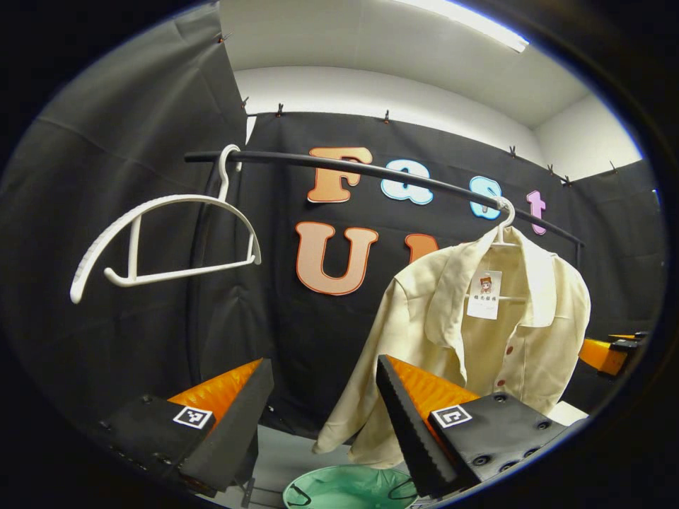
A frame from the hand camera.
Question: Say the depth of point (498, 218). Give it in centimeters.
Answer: 93 centimetres

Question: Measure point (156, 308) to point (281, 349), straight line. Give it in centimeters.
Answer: 70 centimetres

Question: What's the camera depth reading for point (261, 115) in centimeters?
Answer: 103 centimetres

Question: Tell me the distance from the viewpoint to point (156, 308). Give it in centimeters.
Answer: 46 centimetres

